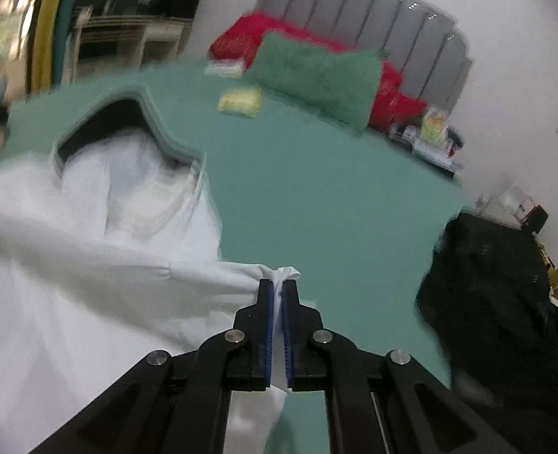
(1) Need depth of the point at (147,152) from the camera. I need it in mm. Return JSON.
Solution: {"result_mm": 289}
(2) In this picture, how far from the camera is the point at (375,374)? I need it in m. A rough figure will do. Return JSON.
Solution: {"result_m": 0.06}
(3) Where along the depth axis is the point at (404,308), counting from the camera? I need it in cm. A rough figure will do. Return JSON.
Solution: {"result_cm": 26}
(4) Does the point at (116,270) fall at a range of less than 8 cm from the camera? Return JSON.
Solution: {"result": false}
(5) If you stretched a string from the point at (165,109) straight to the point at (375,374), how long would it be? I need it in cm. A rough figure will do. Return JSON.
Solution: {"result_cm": 60}
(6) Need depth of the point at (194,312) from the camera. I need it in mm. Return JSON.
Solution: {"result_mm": 139}
